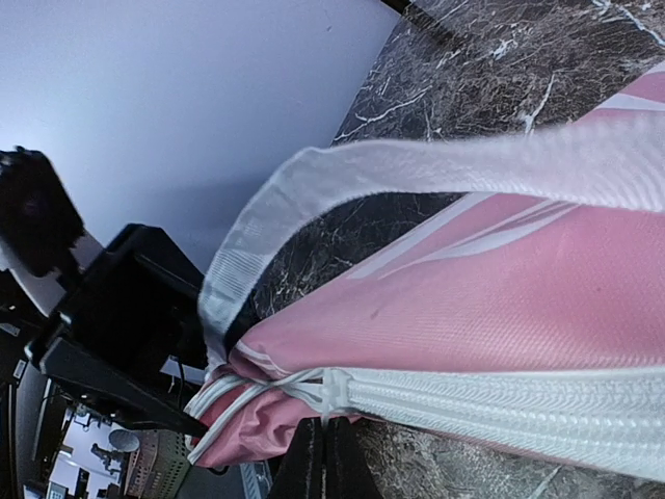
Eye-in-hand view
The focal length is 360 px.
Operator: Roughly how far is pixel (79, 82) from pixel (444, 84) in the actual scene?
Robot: Around 26 inches.
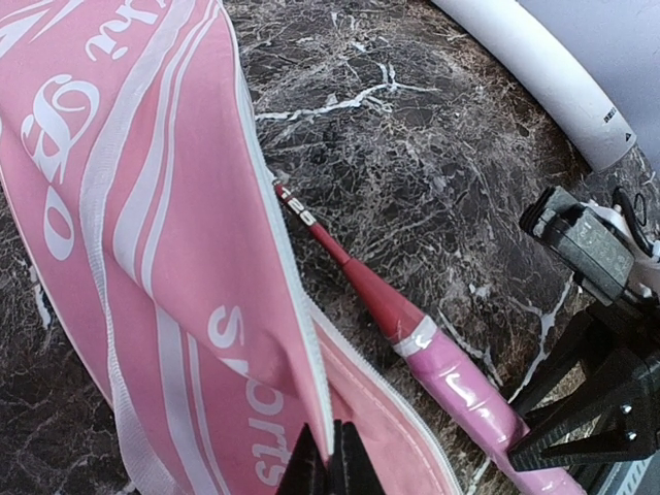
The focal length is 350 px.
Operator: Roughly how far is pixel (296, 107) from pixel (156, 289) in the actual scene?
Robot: Around 6 inches.
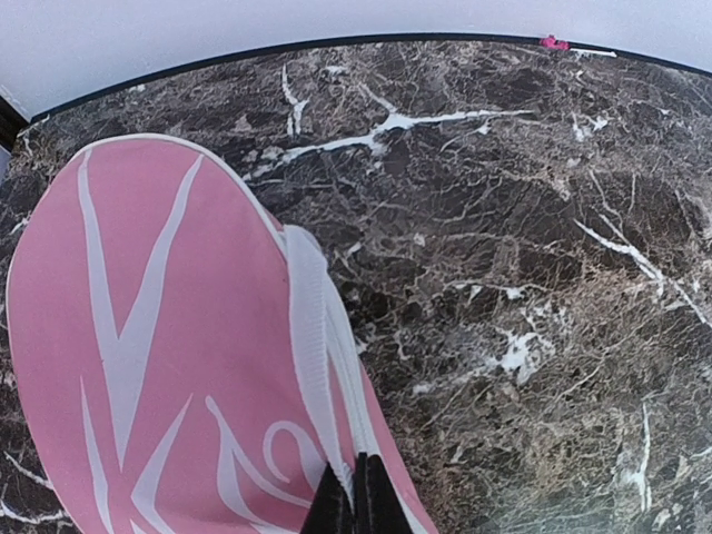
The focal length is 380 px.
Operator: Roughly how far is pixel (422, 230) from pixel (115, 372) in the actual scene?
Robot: Around 7 inches.
